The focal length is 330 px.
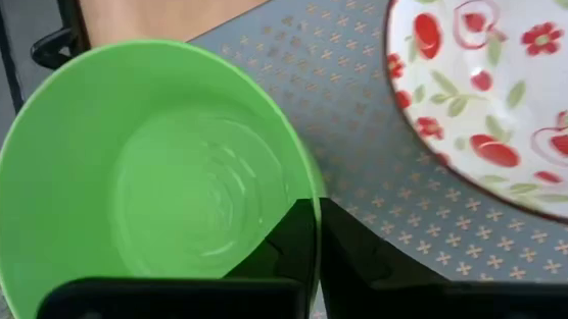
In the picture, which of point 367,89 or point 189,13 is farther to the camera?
point 189,13

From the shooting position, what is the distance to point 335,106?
0.669 ft

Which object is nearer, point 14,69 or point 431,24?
point 431,24

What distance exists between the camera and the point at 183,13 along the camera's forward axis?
16.79 inches

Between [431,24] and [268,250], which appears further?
[431,24]

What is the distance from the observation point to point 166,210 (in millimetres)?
149

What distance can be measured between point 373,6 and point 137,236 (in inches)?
7.25

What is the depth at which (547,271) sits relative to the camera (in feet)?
0.568

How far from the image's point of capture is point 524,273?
17.6 cm

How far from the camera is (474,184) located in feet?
0.320

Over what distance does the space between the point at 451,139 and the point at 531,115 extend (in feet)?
0.131

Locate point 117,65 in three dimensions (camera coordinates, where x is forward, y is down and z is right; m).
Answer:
(0.119, -0.034, -0.061)

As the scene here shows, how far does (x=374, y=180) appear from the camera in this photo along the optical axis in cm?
19.7

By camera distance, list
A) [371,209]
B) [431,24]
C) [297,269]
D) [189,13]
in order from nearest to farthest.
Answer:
[297,269]
[431,24]
[371,209]
[189,13]

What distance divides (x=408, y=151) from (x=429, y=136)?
8.9 centimetres

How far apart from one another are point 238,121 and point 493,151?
9.7cm

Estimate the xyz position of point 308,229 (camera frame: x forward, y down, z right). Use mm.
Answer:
(79, 17, 6)

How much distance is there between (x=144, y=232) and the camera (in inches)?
5.95

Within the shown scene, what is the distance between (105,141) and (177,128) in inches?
1.25

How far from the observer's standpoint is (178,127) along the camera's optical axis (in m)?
0.146

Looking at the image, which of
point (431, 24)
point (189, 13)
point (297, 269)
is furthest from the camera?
point (189, 13)

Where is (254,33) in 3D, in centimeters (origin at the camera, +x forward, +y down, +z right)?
(22.3, -8.6, -2.0)

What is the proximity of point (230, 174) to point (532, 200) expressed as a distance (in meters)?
0.105
